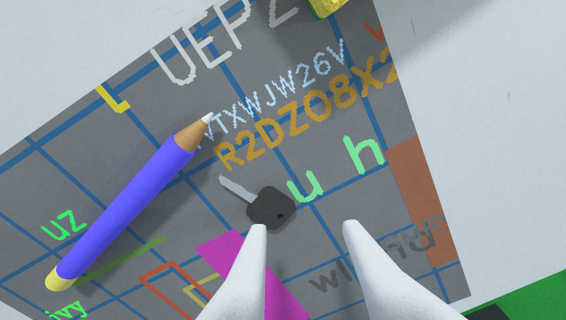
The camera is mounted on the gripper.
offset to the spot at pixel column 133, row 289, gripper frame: Left: 10.8 cm, down: 7.5 cm, forward: 2.7 cm.
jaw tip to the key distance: 3.5 cm.
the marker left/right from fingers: Left: 8.3 cm.
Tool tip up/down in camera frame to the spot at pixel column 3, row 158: Up.
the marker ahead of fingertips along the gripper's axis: 1.7 cm.
